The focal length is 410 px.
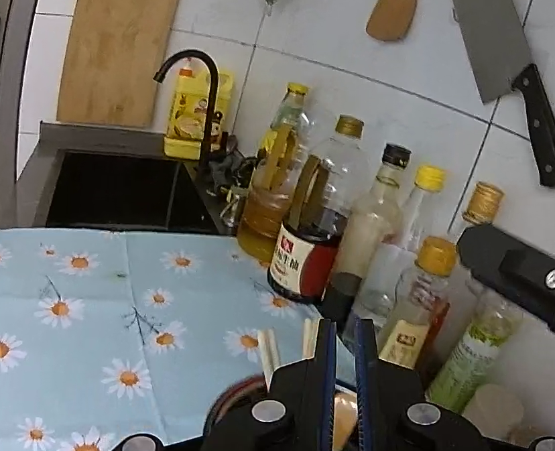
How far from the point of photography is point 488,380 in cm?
37.8

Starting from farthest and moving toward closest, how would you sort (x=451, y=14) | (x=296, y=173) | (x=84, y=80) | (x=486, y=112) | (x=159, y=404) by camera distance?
1. (x=84, y=80)
2. (x=296, y=173)
3. (x=451, y=14)
4. (x=486, y=112)
5. (x=159, y=404)

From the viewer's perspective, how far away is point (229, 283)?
580 millimetres

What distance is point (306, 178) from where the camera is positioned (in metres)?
0.52

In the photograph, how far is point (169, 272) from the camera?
57.0 cm

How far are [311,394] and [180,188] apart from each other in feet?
3.16

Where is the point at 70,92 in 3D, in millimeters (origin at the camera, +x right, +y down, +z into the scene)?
(-527, -324, 902)

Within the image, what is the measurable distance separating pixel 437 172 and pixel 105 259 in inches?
17.67

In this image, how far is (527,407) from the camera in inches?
12.99

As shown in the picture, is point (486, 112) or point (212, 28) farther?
point (212, 28)

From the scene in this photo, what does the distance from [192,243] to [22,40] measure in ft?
2.36

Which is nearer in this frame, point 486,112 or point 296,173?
point 486,112

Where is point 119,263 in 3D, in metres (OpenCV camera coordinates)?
(-0.225, 0.051, 0.555)

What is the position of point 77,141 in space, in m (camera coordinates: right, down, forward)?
(-0.507, -0.205, 0.938)

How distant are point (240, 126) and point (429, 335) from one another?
0.83 meters

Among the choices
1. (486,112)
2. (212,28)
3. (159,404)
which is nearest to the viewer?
(159,404)

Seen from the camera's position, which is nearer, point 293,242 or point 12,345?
point 12,345

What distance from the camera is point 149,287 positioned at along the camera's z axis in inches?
20.73

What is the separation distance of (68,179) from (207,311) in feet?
1.91

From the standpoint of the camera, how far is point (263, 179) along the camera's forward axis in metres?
0.63

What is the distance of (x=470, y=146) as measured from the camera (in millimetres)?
422

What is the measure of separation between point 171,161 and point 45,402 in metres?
0.77

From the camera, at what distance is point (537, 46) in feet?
1.10
